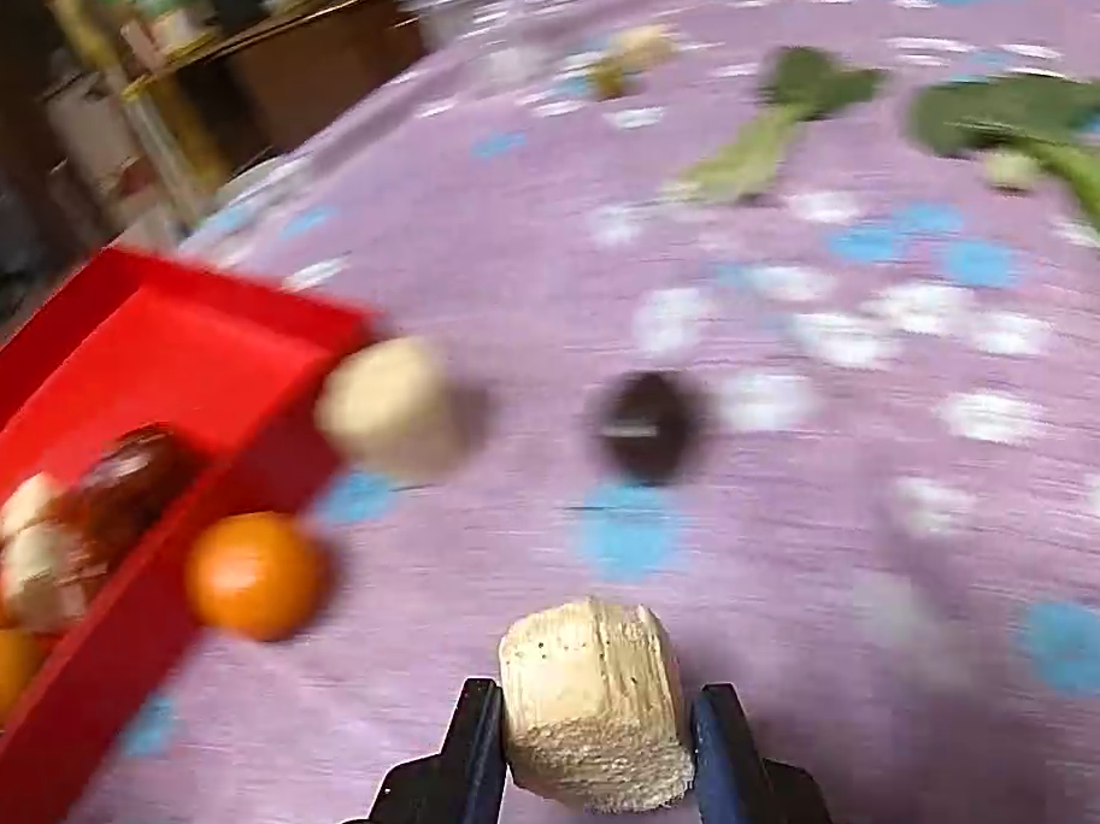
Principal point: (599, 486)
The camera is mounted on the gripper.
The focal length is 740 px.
Operator: Estimate where the pale spongy chunk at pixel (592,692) is relative to the camera in 3D, returning x, y, z in cm with axes x right, y down, z forward.
Robot: (0.0, 2.7, 10.6)
